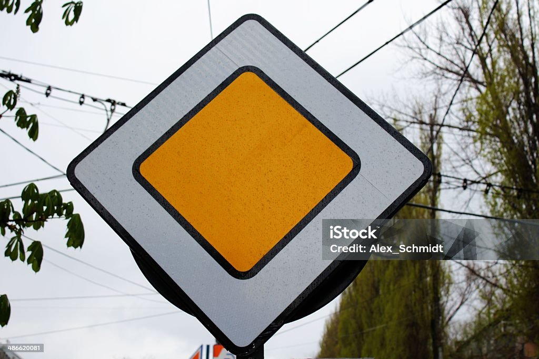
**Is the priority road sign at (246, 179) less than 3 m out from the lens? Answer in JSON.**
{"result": true}

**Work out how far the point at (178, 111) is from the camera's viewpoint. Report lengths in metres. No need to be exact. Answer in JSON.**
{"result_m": 2.2}

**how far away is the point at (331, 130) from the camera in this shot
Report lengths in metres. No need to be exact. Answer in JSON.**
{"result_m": 2.2}

